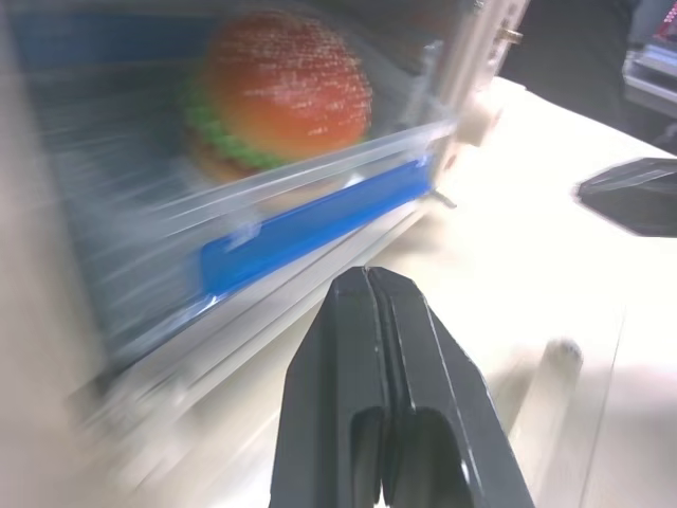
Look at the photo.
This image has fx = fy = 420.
Does the surface at (464, 320) lie beyond 0.4 m of the camera?
no
How far back from the lens is the surface at (52, 453) in m? Answer in a sentence.
The surface at (52, 453) sits about 0.134 m away.
The surface at (52, 453) to the surface at (236, 145), how far in m? Tell me briefly.
Looks like 0.129 m.
The surface at (236, 145) and the surface at (614, 345): which of them is farther from the lens? Answer in a sentence.
The surface at (614, 345) sits farther back.
